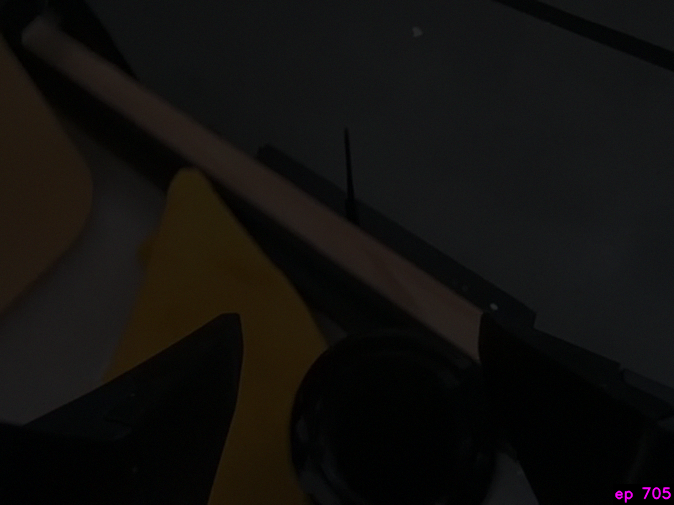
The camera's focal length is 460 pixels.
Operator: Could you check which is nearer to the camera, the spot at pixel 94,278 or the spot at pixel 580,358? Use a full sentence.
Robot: Comparing the spot at pixel 94,278 and the spot at pixel 580,358, the smaller distance from the camera belongs to the spot at pixel 580,358.
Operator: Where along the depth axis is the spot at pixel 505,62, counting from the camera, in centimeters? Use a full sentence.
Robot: From where the picture was taken, the spot at pixel 505,62 is about 124.2 cm away.
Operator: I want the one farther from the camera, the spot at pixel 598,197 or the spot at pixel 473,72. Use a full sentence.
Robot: Checking the spot at pixel 598,197 against the spot at pixel 473,72, the farther from the camera turns out to be the spot at pixel 473,72.
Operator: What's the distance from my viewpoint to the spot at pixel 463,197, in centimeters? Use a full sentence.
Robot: The spot at pixel 463,197 sits 108.2 cm from the camera.
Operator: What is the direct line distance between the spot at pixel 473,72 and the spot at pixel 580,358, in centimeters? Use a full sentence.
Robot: The straight-line distance between the spot at pixel 473,72 and the spot at pixel 580,358 is 130.1 cm.
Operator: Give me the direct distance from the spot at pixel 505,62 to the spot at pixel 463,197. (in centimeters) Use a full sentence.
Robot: The segment joining the spot at pixel 505,62 and the spot at pixel 463,197 has a length of 44.1 cm.
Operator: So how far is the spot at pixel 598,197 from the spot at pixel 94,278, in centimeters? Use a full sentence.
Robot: The segment joining the spot at pixel 598,197 and the spot at pixel 94,278 has a length of 109.5 cm.
